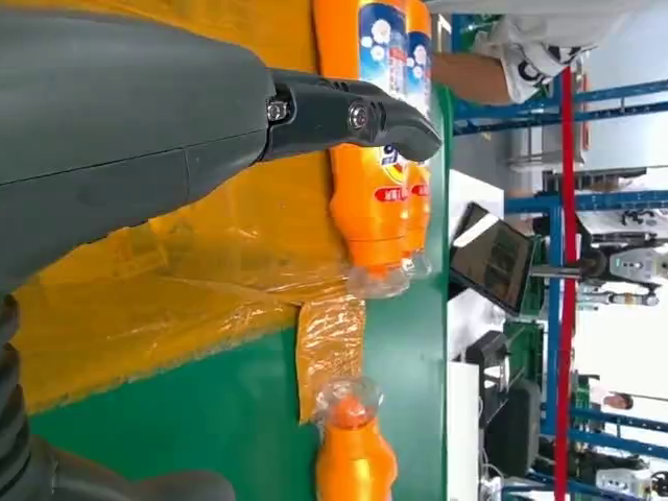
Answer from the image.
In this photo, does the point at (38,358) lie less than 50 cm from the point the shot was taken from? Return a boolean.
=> True
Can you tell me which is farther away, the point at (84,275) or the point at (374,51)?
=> The point at (374,51).
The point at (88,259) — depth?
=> Roughly 23.8 cm.
